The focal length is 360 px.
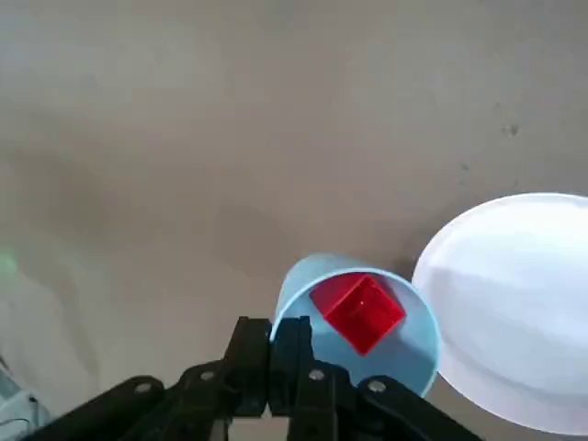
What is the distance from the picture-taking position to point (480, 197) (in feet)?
0.924

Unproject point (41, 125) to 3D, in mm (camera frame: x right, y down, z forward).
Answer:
(-442, -172, 610)

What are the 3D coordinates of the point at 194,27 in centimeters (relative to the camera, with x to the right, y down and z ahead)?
(-11.7, -22.5, 40.2)

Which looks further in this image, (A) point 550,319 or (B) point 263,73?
(B) point 263,73

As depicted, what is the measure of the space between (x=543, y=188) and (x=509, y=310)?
0.096 metres

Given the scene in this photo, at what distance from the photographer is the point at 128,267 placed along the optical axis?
54.4cm

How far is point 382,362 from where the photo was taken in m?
0.173

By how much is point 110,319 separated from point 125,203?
0.702 ft

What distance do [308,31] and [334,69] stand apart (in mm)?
47

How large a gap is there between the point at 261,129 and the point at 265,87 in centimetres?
4.2

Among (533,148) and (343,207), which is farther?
(343,207)

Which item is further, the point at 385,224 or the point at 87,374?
the point at 87,374

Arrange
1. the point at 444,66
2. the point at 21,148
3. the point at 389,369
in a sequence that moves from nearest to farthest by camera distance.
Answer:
the point at 389,369
the point at 444,66
the point at 21,148

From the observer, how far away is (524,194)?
0.832 ft

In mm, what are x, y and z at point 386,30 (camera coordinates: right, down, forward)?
(75, -163, 297)

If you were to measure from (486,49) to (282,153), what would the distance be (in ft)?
0.649

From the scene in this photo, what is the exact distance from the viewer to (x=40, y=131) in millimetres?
613

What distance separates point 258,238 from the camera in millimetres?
403

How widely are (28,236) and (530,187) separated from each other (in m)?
0.843

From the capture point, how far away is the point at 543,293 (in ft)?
0.854

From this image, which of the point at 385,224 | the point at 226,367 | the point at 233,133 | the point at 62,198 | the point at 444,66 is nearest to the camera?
the point at 226,367

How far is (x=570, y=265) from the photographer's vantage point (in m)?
0.249

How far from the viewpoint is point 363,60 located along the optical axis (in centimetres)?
31.1
